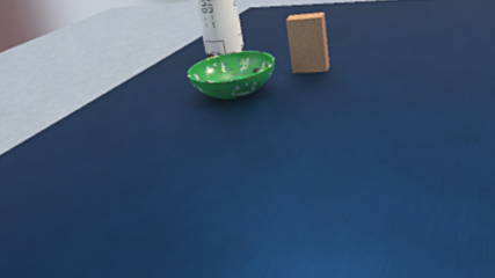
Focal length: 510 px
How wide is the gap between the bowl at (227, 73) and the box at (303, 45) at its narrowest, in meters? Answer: 0.03
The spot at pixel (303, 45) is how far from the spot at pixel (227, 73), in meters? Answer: 0.13
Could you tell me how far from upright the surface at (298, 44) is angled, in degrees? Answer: 0
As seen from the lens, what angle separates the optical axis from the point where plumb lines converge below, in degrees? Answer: 64
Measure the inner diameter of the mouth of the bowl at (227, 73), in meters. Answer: 0.12
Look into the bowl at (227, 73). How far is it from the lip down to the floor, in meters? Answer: 0.03
